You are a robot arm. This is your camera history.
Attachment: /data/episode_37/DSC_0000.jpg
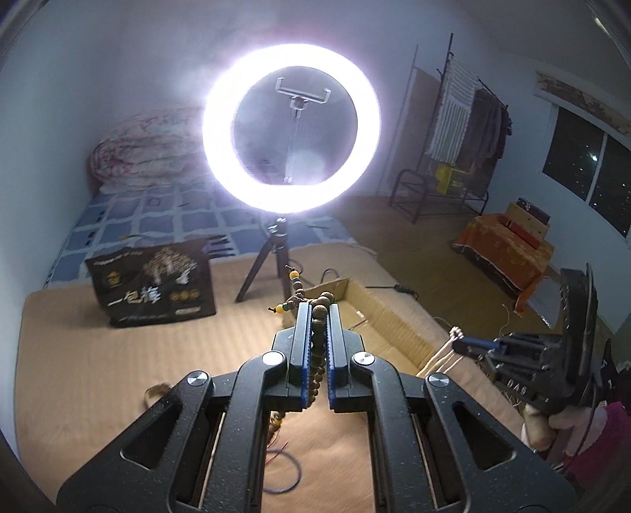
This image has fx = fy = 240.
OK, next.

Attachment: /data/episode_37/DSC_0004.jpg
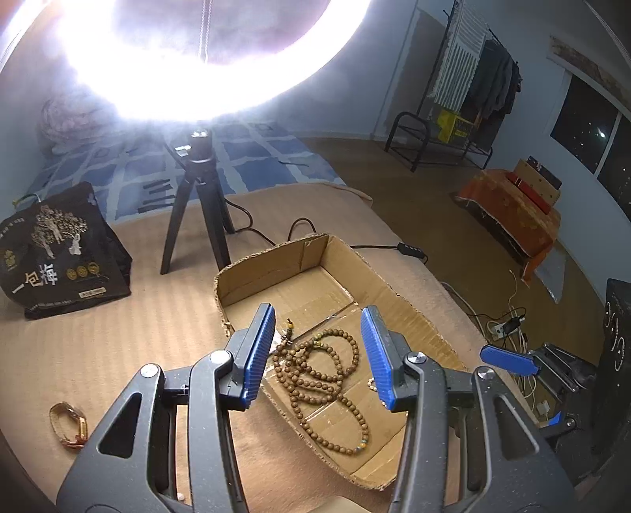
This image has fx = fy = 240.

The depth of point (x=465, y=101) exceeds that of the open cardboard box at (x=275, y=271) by 1.293 m.
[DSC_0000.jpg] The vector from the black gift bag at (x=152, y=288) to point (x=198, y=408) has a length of 0.407 m.
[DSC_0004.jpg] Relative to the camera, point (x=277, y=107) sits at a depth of 1.421 m.
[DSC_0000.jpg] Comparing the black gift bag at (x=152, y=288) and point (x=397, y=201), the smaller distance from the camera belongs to the black gift bag at (x=152, y=288).
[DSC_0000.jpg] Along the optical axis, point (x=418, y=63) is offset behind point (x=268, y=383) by 1.542 m.
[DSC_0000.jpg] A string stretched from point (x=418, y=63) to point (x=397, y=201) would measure 1.409 m.
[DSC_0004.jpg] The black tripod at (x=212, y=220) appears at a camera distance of 0.241 m.
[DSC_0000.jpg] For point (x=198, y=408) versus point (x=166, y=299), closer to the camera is point (x=198, y=408).
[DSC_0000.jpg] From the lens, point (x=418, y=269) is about 1.345 m away.
